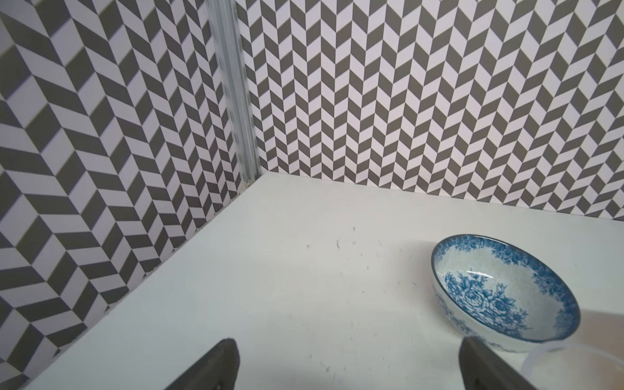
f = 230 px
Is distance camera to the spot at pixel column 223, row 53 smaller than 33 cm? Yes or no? no
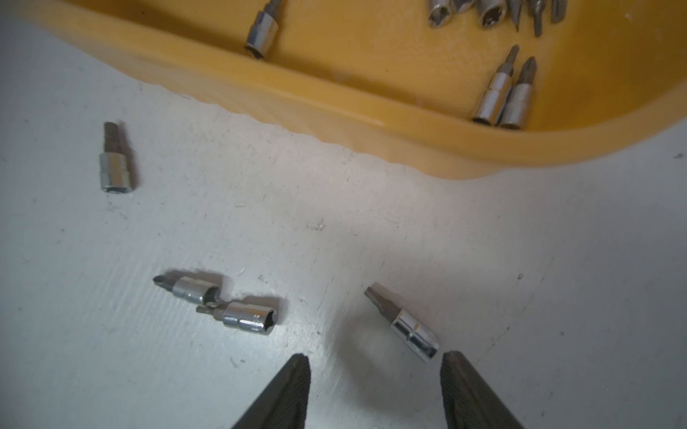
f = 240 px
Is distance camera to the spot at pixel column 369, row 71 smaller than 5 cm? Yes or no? no
